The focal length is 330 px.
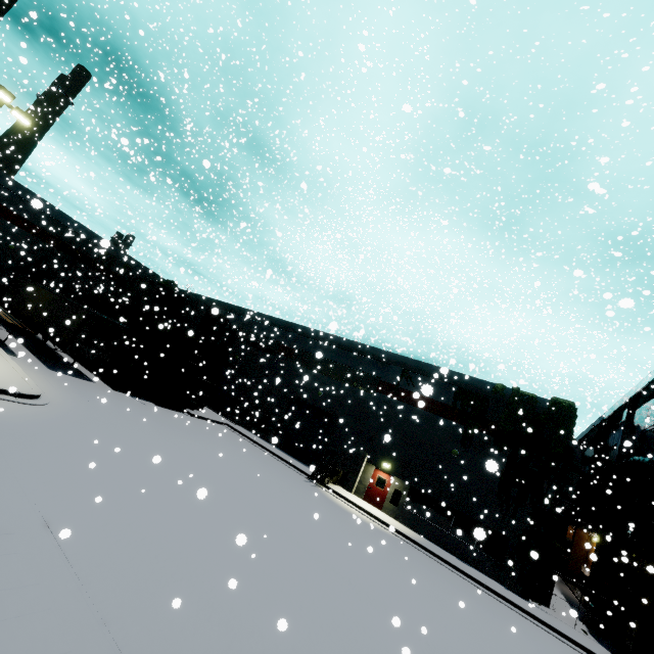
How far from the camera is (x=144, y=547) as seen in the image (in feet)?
24.2

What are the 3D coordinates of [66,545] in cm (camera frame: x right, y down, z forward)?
(-504, 423, 634)

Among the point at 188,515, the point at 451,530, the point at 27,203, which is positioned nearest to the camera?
the point at 188,515

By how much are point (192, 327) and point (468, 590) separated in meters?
23.9

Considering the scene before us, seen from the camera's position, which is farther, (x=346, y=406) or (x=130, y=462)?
(x=346, y=406)

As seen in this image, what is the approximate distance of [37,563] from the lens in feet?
18.5

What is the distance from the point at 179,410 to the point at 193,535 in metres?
17.4

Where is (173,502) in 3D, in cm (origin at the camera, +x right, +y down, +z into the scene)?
(-476, 542, 1012)

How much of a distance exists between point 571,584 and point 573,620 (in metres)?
18.0

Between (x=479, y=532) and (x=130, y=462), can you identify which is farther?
(x=130, y=462)

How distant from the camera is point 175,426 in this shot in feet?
64.3

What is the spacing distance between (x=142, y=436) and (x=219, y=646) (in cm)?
1127

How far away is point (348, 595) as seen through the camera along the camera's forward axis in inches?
378

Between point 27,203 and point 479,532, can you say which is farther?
point 27,203

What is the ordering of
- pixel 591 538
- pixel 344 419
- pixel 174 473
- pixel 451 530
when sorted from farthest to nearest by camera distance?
pixel 591 538
pixel 344 419
pixel 451 530
pixel 174 473

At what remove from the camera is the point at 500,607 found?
49.4 feet

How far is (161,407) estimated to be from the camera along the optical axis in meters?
23.3

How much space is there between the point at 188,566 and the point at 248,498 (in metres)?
6.38

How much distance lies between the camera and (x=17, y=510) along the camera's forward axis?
664cm

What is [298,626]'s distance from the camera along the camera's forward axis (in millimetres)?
7195

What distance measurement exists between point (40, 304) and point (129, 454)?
1862 centimetres

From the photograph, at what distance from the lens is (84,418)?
13.7 meters

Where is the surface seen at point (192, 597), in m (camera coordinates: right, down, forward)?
(-2.70, 5.42, 6.56)
